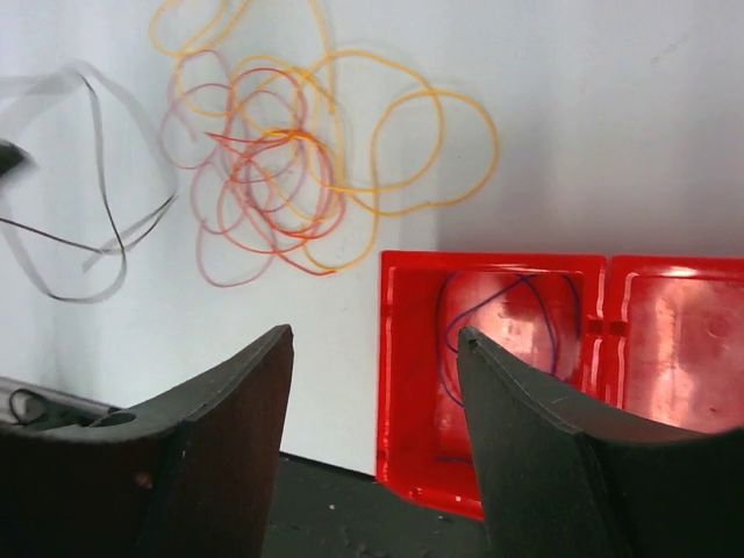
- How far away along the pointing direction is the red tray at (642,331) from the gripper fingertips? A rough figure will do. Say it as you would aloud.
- seven centimetres
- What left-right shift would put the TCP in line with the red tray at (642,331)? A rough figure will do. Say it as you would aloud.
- sixteen centimetres right
